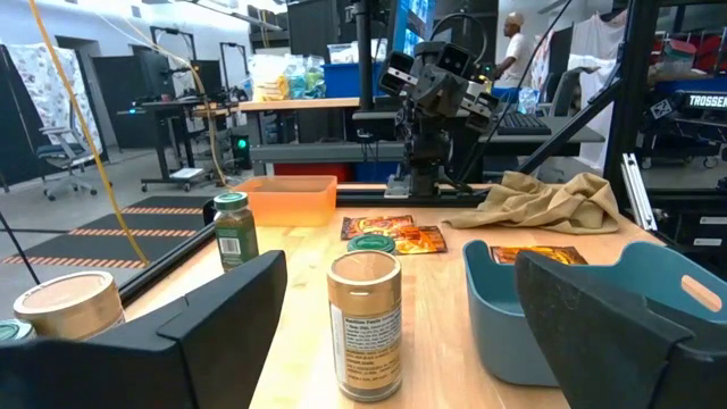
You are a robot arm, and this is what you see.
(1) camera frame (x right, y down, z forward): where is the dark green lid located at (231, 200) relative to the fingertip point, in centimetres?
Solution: (-19.0, -2.9, 38.1)
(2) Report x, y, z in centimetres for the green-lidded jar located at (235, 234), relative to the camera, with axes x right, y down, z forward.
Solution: (-17.7, 3.6, 49.9)
